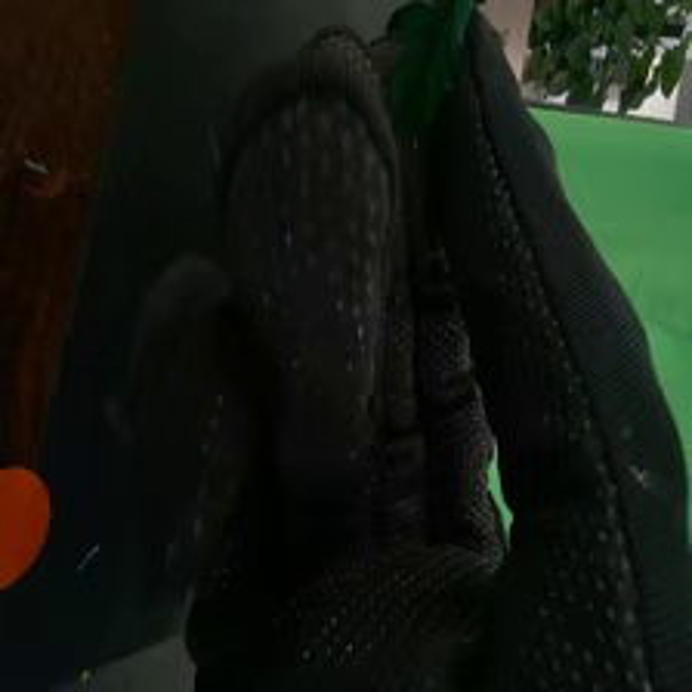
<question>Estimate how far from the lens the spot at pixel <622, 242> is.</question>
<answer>around 1123 mm</answer>
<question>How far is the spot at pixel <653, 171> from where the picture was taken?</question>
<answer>around 1112 mm</answer>
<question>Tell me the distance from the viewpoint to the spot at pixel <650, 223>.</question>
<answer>around 1096 mm</answer>
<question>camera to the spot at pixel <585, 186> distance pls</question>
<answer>around 1199 mm</answer>
